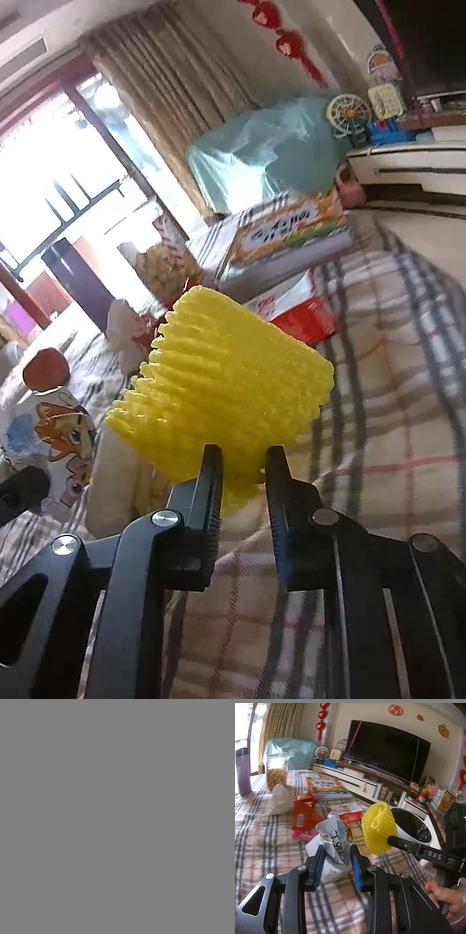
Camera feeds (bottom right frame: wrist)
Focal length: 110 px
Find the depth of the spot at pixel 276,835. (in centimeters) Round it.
roughly 19 cm
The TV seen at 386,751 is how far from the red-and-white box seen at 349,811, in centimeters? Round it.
roughly 141 cm
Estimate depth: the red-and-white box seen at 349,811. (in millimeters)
roughly 281 mm
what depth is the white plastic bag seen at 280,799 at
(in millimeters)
roughly 224 mm
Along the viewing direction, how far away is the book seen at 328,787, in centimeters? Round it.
roughly 40 cm
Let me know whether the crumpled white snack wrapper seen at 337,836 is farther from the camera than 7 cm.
yes
